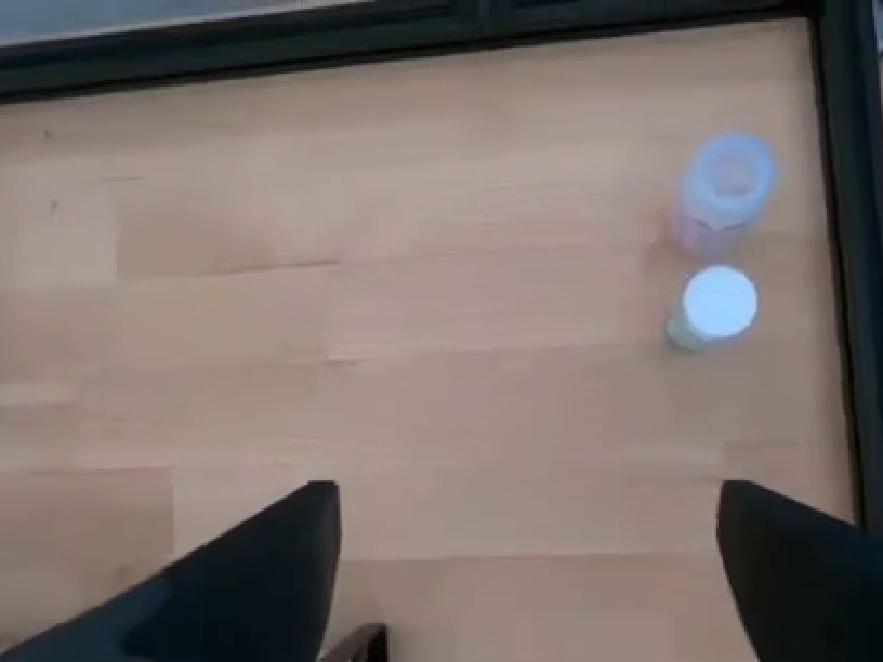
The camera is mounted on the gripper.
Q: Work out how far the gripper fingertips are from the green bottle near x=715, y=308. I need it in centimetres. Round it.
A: 17 centimetres
